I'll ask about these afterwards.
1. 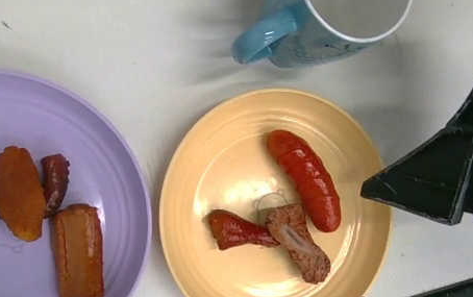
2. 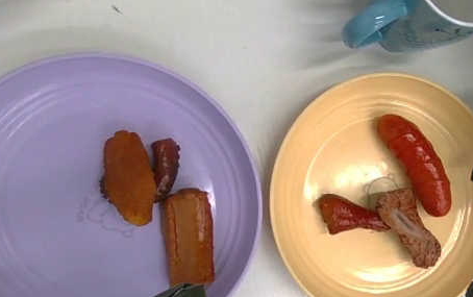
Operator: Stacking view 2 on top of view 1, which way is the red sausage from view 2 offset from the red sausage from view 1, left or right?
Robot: Right.
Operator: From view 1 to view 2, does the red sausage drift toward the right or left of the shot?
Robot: Right.
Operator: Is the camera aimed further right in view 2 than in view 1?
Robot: No.
